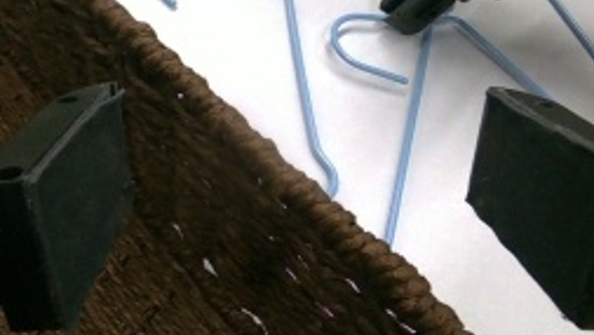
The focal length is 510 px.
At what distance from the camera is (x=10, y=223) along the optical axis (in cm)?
7.1

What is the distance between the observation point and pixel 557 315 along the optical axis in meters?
0.258

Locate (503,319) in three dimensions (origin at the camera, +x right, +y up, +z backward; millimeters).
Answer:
(99, -74, -250)

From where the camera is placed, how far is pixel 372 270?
11.9 centimetres

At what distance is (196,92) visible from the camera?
133 millimetres

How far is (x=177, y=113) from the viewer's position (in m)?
0.144

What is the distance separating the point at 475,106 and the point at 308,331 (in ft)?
0.673

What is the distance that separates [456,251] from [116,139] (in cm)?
20.7

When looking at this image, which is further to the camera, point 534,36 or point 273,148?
point 534,36

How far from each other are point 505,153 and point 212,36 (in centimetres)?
23.2

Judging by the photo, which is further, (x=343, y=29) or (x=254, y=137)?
(x=343, y=29)

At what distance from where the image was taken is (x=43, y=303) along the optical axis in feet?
0.252

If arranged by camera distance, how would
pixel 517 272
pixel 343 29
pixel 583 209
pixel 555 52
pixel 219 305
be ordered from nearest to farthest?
pixel 583 209 → pixel 219 305 → pixel 517 272 → pixel 343 29 → pixel 555 52

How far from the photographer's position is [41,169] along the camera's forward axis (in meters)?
0.072

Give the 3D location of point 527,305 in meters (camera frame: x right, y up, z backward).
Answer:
(0.114, -0.069, -0.257)

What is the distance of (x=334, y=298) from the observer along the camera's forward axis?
14.2cm

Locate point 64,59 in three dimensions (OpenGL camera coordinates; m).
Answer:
(-0.089, 0.042, -0.190)

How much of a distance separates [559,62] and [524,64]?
0.099 feet

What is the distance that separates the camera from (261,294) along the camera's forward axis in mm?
183

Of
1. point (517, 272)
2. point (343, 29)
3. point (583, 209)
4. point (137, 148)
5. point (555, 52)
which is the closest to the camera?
point (583, 209)

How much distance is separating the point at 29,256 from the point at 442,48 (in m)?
0.314

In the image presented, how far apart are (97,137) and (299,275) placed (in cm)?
7.9

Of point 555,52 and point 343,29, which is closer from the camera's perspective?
point 343,29
